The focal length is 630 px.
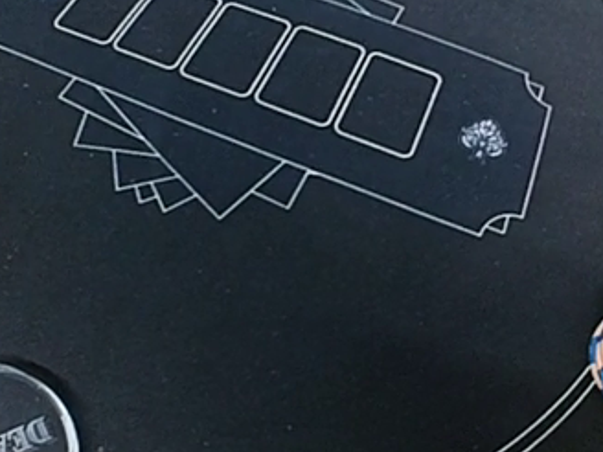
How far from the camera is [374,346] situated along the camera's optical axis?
212 mm

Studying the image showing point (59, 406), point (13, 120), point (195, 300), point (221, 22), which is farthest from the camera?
point (221, 22)

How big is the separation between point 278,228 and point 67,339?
0.087 metres

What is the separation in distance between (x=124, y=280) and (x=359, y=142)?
105 millimetres

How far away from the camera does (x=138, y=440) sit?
0.647ft

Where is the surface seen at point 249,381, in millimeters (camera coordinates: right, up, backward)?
(-18, -52, -206)

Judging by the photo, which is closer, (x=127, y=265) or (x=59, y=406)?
(x=59, y=406)

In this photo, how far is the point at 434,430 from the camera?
20.0 cm

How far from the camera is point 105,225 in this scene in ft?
0.748

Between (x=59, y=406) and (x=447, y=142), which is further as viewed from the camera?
(x=447, y=142)

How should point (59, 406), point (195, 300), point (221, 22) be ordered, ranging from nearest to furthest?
point (59, 406)
point (195, 300)
point (221, 22)

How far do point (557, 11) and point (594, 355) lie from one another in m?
0.173

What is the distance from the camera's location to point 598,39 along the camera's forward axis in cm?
27.3

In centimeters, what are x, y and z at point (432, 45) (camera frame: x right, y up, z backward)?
(5.8, 8.1, -26.7)

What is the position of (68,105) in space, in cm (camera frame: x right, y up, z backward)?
(-9.9, 4.8, -24.9)

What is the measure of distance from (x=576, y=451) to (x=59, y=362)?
183mm

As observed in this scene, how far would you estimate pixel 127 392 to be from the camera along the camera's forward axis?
0.667 feet

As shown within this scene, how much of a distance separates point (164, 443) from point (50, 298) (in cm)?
6.6

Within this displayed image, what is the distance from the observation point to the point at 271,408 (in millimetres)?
203

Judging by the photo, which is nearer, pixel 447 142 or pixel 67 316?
pixel 67 316

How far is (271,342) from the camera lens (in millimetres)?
212

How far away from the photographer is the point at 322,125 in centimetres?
24.8
